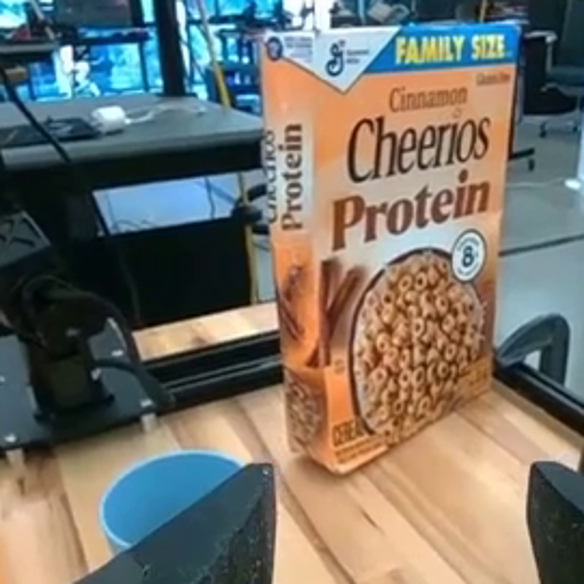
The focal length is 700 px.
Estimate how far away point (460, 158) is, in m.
0.508
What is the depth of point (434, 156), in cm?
48.8
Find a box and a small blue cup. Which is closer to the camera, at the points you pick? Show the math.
Box: at (384, 95), depth ≈ 43.7 cm
Small blue cup: at (164, 483), depth ≈ 37.8 cm
Compare the depths: 37.8 < 43.7
Closer to the camera: small blue cup
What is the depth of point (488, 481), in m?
0.516
